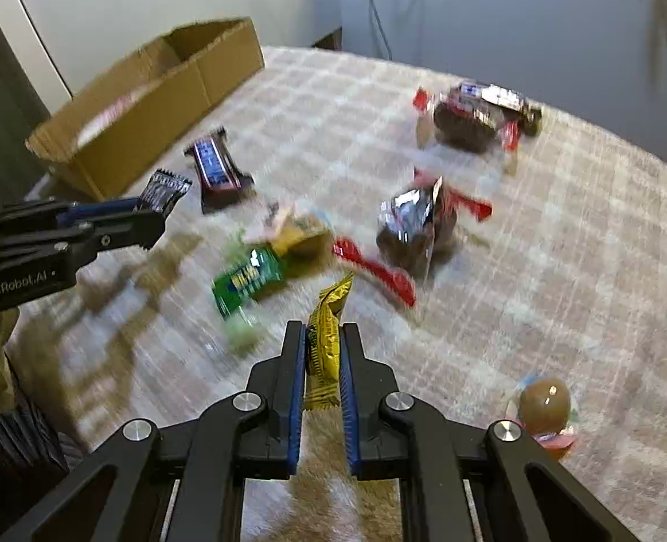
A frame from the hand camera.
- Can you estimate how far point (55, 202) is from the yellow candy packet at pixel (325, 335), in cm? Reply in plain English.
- I'd say 18.7cm.
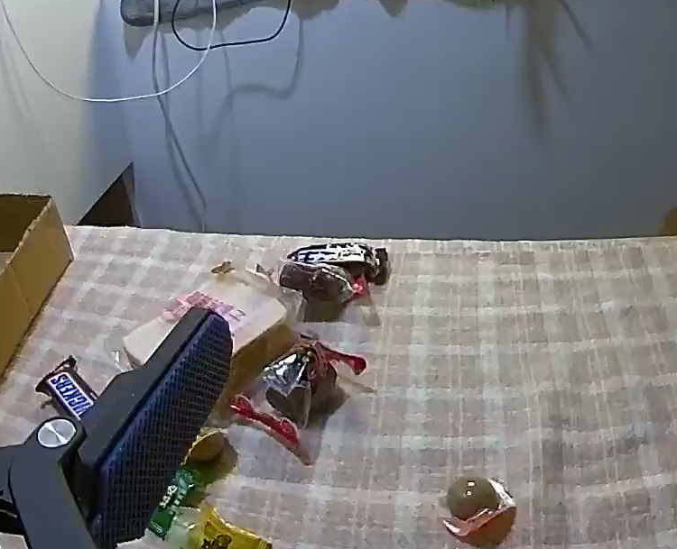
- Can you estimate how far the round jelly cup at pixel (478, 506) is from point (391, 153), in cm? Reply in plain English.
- I'd say 69.2cm.
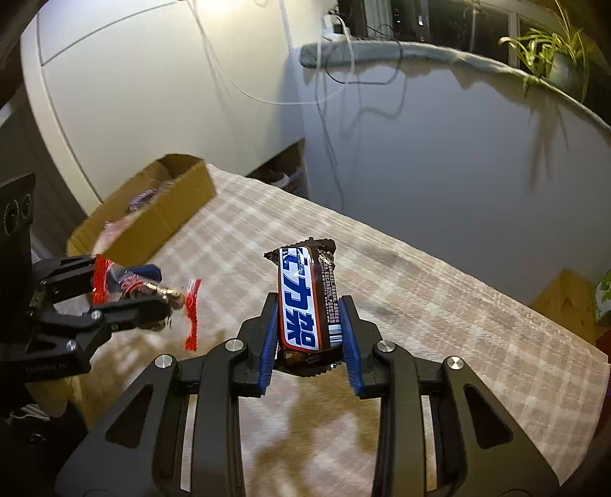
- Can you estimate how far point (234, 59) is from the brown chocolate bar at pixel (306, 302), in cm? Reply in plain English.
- I'd say 59.9cm.
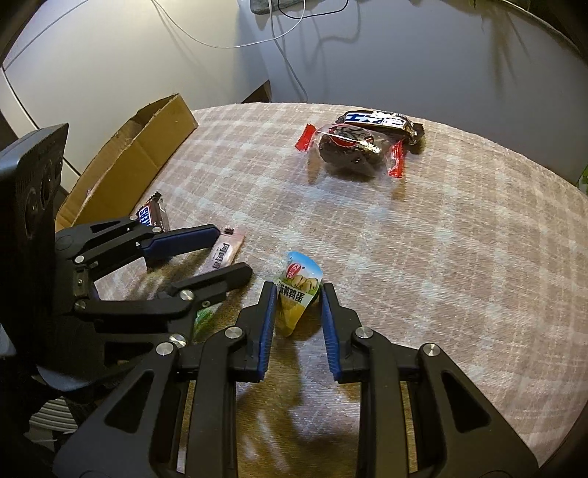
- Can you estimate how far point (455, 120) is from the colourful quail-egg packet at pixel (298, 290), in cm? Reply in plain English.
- I'd say 66.8cm.
